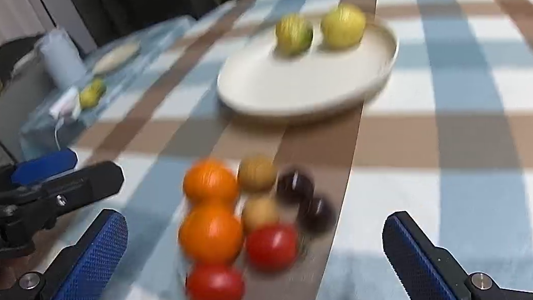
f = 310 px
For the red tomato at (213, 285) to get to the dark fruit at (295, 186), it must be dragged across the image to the right.
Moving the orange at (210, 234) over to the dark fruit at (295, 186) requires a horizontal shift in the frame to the right.
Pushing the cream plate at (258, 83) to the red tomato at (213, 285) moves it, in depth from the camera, closer
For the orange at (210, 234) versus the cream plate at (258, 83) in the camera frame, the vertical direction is down.
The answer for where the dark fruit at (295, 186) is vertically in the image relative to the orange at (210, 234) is up.
